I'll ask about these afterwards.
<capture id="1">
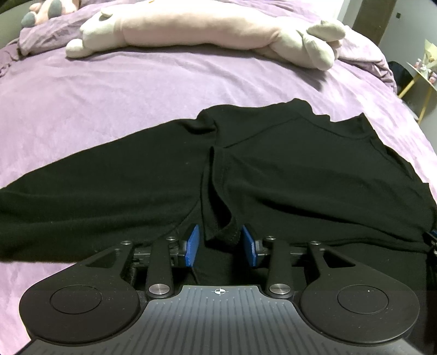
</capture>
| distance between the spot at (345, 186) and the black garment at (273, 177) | 9 centimetres |
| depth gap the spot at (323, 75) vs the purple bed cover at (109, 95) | 16 centimetres |
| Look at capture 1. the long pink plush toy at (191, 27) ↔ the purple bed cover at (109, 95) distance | 23 centimetres |
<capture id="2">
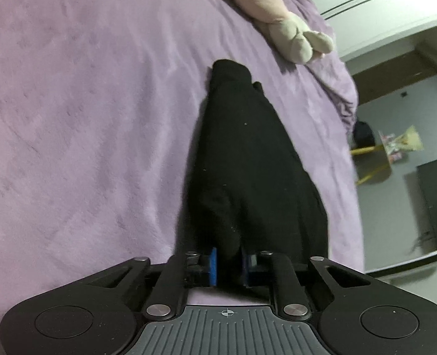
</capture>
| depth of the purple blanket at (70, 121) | 14 centimetres |
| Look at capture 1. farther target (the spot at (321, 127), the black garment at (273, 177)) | The spot at (321, 127) |
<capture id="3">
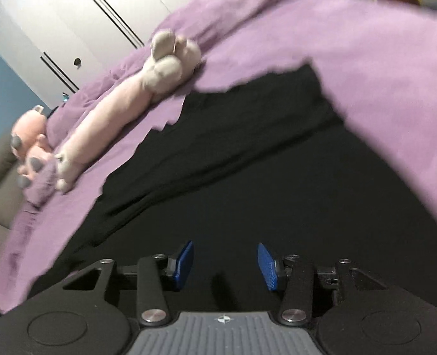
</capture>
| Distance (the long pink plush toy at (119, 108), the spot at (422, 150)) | 67 centimetres |
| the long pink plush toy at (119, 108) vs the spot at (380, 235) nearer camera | The spot at (380, 235) |
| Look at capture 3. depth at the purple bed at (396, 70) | 19 centimetres |
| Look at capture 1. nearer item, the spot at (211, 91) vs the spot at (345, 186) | The spot at (345, 186) |
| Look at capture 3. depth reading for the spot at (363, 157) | 16 centimetres |
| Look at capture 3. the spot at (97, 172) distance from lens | 61 centimetres |
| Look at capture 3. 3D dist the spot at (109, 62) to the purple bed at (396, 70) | 225 centimetres |
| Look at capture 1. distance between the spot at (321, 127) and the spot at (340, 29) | 28 centimetres |
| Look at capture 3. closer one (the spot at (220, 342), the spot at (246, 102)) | The spot at (220, 342) |
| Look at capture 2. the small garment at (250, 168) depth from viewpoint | 21 centimetres |
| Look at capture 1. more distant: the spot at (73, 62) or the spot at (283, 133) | The spot at (73, 62) |
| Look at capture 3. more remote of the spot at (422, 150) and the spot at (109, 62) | The spot at (109, 62) |
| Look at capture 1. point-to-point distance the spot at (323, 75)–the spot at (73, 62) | 61 centimetres |
